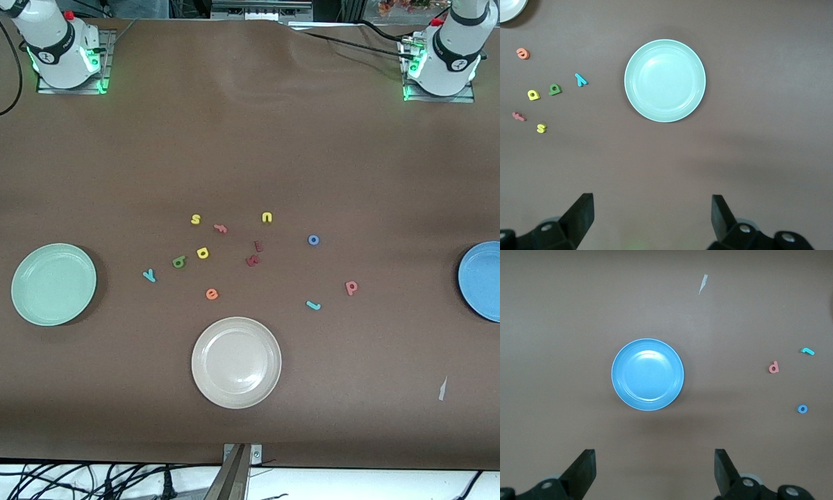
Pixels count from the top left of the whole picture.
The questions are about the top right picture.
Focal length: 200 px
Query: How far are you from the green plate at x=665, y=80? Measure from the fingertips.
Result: 0.387 meters
